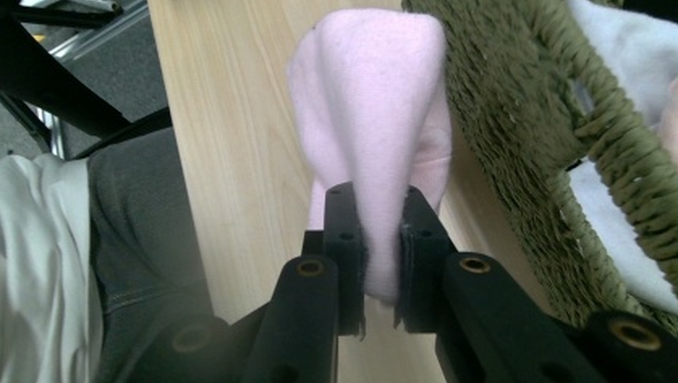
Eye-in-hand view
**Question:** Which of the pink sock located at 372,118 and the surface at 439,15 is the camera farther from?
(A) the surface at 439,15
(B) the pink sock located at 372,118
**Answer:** A

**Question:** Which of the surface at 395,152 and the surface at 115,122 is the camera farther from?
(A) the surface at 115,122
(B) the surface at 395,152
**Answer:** A

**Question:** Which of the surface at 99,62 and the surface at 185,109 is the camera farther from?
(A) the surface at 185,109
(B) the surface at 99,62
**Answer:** B

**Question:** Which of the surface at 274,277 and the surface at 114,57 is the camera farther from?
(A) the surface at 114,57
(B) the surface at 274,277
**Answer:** A

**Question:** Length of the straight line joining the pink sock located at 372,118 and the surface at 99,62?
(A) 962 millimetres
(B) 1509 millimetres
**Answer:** B

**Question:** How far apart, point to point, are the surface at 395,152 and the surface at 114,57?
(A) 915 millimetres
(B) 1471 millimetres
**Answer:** B

